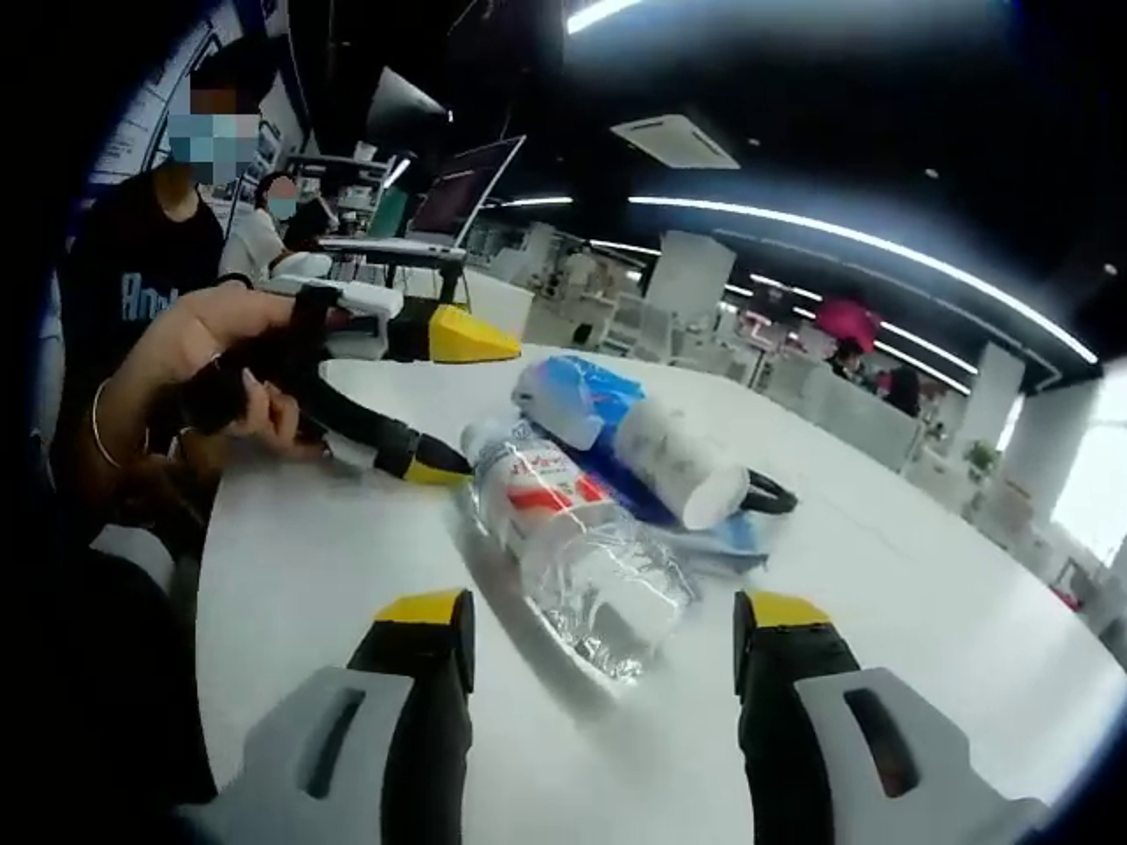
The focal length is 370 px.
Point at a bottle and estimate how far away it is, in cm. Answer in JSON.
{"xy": [608, 588], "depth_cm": 13.0}
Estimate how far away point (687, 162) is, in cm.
309.6
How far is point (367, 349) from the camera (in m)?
0.180
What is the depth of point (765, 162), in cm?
271.3
